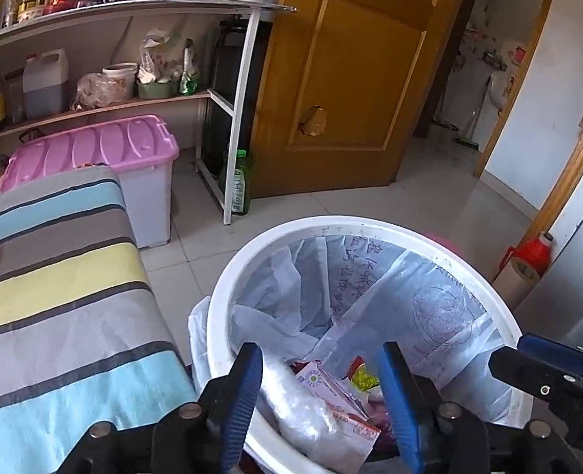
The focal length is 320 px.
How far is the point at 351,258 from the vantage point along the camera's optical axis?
304mm

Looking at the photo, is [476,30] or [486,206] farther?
[476,30]

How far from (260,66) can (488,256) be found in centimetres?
129.0

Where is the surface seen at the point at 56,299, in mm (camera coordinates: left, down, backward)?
(161, 37, -167)

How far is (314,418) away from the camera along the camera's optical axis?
0.485ft

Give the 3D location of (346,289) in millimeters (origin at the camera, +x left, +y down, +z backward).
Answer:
(-58, 55, -325)

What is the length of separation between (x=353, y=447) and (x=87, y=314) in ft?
0.587

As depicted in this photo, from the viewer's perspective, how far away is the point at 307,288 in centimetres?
30.6

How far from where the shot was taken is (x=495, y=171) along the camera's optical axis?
204.7 centimetres

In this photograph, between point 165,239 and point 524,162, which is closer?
point 165,239

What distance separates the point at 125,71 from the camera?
840 millimetres

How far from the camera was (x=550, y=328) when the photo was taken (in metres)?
0.505

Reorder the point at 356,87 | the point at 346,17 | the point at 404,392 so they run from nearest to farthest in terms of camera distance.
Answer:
the point at 404,392 → the point at 346,17 → the point at 356,87

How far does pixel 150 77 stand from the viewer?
87.0 centimetres

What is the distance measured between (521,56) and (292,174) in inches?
122.01

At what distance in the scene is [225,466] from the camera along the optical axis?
0.202 ft

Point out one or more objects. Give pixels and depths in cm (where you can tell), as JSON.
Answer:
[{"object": "shelf rack", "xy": [85, 16]}, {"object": "striped tablecloth", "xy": [44, 320]}, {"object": "white trash bin", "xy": [270, 453], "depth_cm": 12.0}]

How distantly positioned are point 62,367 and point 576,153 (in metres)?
1.309
